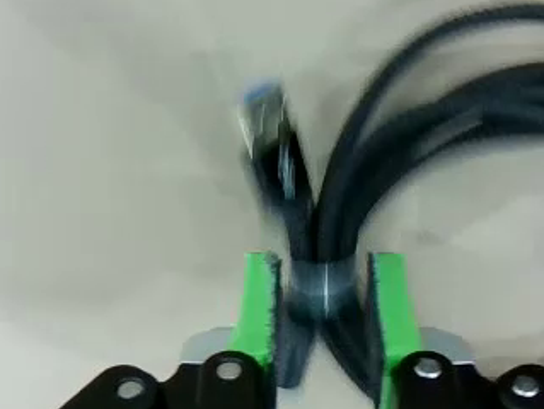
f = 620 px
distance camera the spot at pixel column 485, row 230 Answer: 16.1 cm
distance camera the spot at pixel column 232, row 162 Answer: 16.9 cm
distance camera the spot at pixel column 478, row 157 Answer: 15.1 cm
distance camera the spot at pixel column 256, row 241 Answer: 18.1 cm
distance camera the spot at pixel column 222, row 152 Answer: 16.9 cm
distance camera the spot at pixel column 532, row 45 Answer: 13.4 cm
